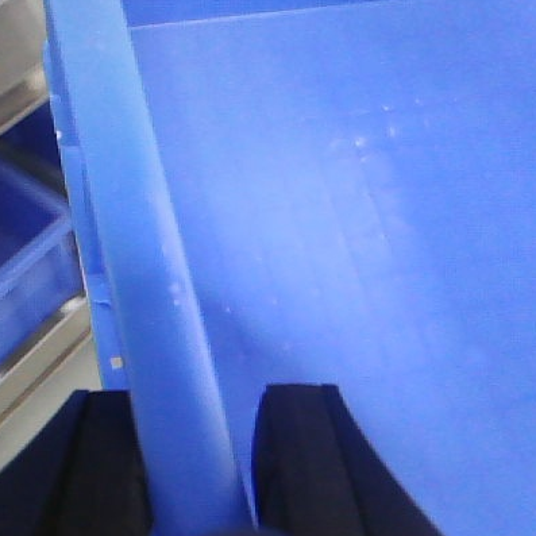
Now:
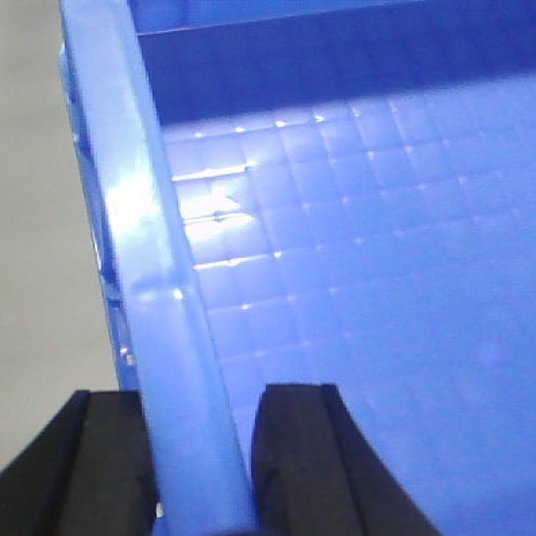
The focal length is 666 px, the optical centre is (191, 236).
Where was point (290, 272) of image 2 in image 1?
[291, 272]
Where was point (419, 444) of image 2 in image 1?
[421, 446]
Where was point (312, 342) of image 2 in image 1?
[313, 344]
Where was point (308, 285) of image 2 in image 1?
[308, 286]
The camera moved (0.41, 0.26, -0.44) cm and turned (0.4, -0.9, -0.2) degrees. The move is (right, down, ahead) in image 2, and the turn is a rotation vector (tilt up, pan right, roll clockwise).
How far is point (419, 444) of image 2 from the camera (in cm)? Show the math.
Same point in image 1: (421, 446)
Lens distortion: small
Corrected for the turn = (421, 446) rotated by (-0.4, 0.9, 0.2) degrees = (433, 453)
Shift in x = 433 − 419 = 14 px
Pixels from centre = 433 − 191 = 242 px
Depth = (focal length × move right − pixels from centre × move ahead) ÷ shift = (666 × 0.41 − 242 × (-0.44)) ÷ 14 = (273.06 − (-106.48)) ÷ 14 = 379.54 ÷ 14 = 27.1 cm
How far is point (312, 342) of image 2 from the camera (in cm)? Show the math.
Same point in image 1: (313, 344)
Lens distortion: small
Corrected for the turn = (313, 344) rotated by (-0.4, 0.9, 0.2) degrees = (324, 350)
Shift in x = 324 − 312 = 12 px
Pixels from centre = 324 − 191 = 133 px
Depth = (focal length × move right − pixels from centre × move ahead) ÷ shift = (666 × 0.41 − 133 × (-0.44)) ÷ 12 = (273.06 − (-58.52)) ÷ 12 = 331.58 ÷ 12 = 27.6 cm
